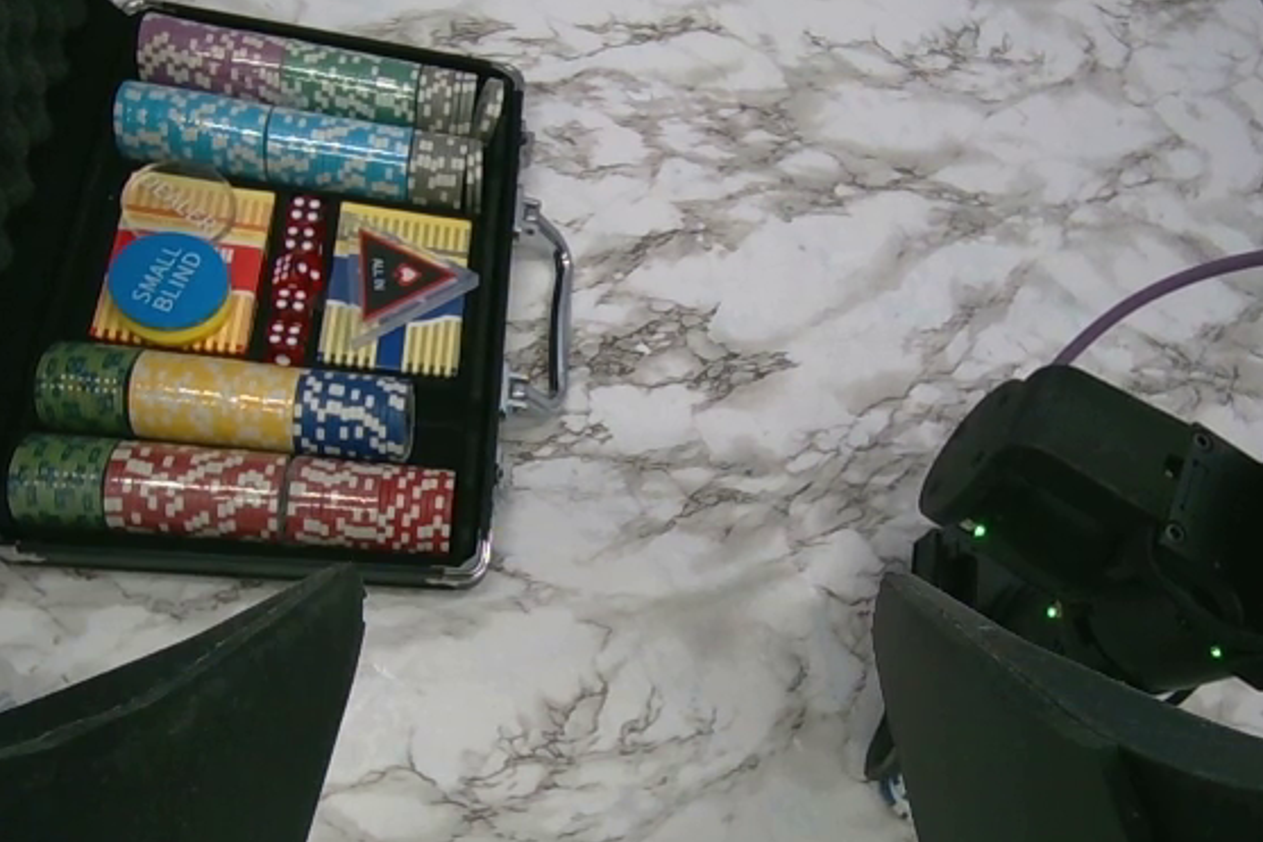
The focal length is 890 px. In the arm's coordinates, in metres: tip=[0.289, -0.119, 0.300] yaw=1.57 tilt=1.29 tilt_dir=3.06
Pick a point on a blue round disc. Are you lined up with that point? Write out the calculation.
Blue round disc: pixel (168, 287)
Going straight down, the gripper lands at: (483, 761)
Gap right in the image ≈ -0.160 m
Gap up in the image ≈ 0.199 m
Image right, in the arm's axes = (cos(yaw), sin(yaw)) = (cos(1.57), sin(1.57)) = (0.001, 1.000)
Image up, in the arm's axes = (-sin(yaw), cos(yaw)) = (-1.000, 0.001)
Move = gap right × image right + gap up × image up = -0.160 × (0.001, 1.000) + 0.199 × (-1.000, 0.001) = (-0.199, -0.160) m
New position = tip + move = (0.289, -0.119) + (-0.199, -0.160) = (0.090, -0.279) m
Distance to move = √((-0.199)² + (-0.160)²) = 0.255 m
Lined up (within 0.02 m)? 0.255 ≥ 0.02, so no
